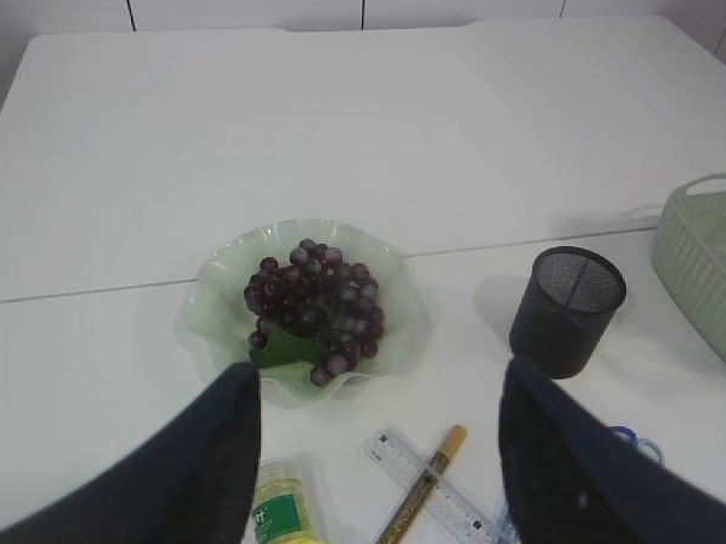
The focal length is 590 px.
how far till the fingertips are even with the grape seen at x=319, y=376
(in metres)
Roughly 0.356 metres
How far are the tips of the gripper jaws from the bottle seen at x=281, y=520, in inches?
Roughly 13.7 inches
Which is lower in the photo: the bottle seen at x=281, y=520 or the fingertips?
The bottle seen at x=281, y=520
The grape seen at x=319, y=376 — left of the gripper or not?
Yes
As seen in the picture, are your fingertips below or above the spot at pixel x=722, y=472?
Above
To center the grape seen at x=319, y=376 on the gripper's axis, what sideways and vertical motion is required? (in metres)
0.051 metres to the left; 0.230 metres down
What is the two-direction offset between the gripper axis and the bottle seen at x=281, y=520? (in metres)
0.066 metres to the left; 0.261 metres down
